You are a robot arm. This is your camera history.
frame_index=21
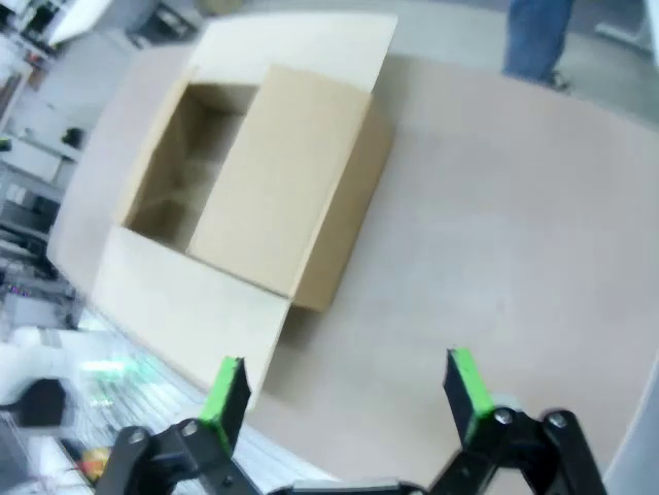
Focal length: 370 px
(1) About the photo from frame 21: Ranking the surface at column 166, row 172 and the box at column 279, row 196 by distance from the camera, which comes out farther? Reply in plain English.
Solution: Depth comparison of the surface at column 166, row 172 and the box at column 279, row 196: the farther is the surface at column 166, row 172.
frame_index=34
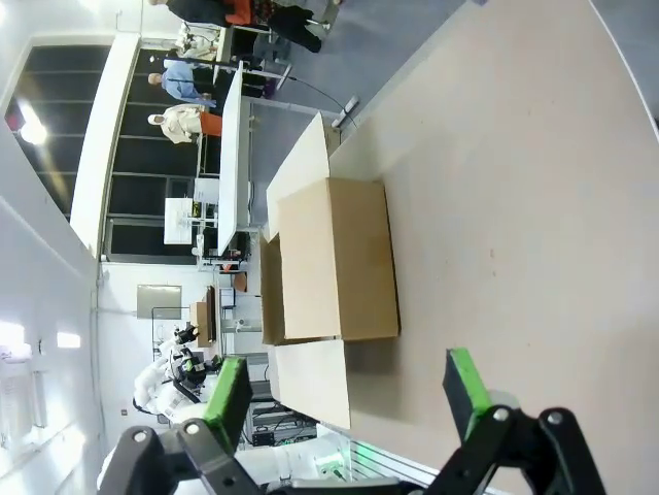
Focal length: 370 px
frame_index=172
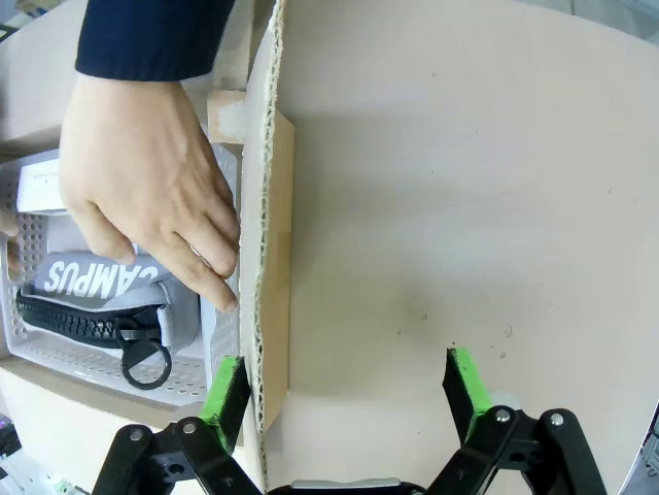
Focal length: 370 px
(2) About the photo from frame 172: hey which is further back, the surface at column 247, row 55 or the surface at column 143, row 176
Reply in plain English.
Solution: Between the surface at column 247, row 55 and the surface at column 143, row 176, the greater distance from the camera belongs to the surface at column 247, row 55.
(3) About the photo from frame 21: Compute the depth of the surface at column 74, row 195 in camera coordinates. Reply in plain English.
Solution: The camera is separated from the surface at column 74, row 195 by 75.5cm.
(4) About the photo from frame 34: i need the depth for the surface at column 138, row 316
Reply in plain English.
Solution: The distance between the lens and the surface at column 138, row 316 is 469.4cm.
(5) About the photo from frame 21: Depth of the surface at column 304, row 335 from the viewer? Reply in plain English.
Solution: The surface at column 304, row 335 sits 46.5cm from the camera.
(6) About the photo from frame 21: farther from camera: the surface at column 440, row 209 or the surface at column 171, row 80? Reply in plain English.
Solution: Of the surface at column 440, row 209 and the surface at column 171, row 80, the more remote from the camera is the surface at column 171, row 80.
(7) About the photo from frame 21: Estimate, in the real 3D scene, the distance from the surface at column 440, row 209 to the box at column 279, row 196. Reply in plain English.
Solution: The estimated distance from the box at column 279, row 196 to the surface at column 440, row 209 is 19.4cm.
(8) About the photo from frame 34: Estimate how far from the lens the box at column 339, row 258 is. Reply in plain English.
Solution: The camera is separated from the box at column 339, row 258 by 52.9cm.
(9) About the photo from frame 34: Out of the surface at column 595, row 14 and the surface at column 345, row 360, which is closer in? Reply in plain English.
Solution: Comparing the surface at column 595, row 14 with the surface at column 345, row 360, the nearer to the camera is the surface at column 595, row 14.
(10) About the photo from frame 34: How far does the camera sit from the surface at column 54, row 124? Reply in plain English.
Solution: The distance between the camera and the surface at column 54, row 124 comes out to 403.9cm.
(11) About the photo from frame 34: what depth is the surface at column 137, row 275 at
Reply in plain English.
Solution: Relative to the camera, the surface at column 137, row 275 sits at a depth of 476.8cm.
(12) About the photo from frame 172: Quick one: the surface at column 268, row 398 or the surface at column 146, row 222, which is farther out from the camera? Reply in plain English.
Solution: Of the surface at column 146, row 222 and the surface at column 268, row 398, the one sitting further away is the surface at column 268, row 398.
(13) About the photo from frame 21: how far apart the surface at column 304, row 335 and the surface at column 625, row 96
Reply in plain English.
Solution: distance from the surface at column 304, row 335 to the surface at column 625, row 96 is roughly 155.5cm
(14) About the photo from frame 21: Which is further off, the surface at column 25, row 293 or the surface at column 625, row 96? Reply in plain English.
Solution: Of the surface at column 25, row 293 and the surface at column 625, row 96, the one sitting further away is the surface at column 25, row 293.
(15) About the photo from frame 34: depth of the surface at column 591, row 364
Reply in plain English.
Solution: The distance between the camera and the surface at column 591, row 364 comes out to 27.0cm.
